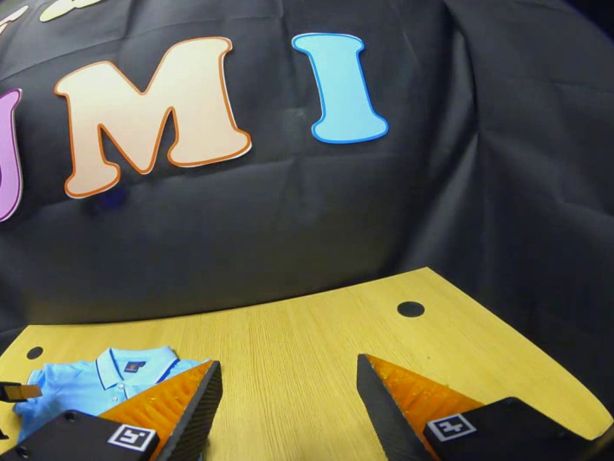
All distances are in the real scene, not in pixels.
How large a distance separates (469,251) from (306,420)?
71.8cm

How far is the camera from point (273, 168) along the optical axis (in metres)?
0.493

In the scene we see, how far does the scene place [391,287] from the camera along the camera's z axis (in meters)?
0.565

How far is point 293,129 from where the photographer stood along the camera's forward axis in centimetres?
49.0

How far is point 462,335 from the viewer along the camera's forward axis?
1.236 feet

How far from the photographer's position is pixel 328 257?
0.577 meters

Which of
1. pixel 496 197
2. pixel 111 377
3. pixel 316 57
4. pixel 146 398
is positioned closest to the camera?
pixel 146 398

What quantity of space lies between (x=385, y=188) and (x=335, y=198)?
122 millimetres

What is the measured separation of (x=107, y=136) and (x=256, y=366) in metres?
0.512

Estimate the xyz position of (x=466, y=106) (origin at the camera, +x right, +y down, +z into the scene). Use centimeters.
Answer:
(45.6, -40.1, 61.6)

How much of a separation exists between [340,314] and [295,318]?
3.34 inches

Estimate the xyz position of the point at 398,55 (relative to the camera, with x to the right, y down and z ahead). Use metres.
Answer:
(0.232, -0.485, 0.520)

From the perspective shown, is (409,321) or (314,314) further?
(314,314)

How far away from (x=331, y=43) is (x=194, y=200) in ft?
1.563

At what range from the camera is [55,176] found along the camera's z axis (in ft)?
1.139

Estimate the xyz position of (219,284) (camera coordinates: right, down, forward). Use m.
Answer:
(-0.174, 0.122, 0.525)

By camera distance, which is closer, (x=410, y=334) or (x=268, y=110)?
(x=410, y=334)

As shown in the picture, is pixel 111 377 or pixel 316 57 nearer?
pixel 111 377

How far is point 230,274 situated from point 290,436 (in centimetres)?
36.0

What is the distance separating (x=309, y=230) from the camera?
54.5 cm

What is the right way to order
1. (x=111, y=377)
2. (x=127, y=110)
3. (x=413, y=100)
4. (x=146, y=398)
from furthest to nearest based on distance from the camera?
(x=413, y=100)
(x=127, y=110)
(x=111, y=377)
(x=146, y=398)

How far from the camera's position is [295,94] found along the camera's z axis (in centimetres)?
48.0

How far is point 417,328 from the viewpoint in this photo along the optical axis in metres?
0.420
